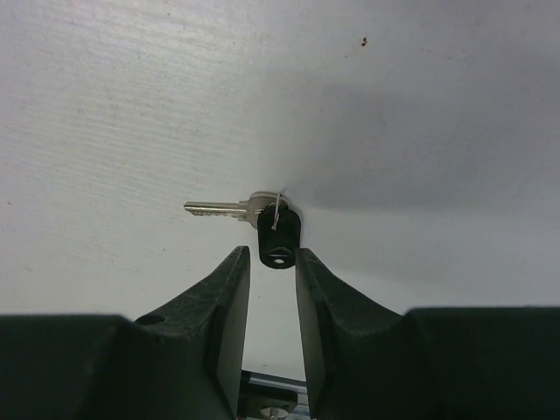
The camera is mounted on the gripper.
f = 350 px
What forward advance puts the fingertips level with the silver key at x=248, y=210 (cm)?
2.8
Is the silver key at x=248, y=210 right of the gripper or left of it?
left
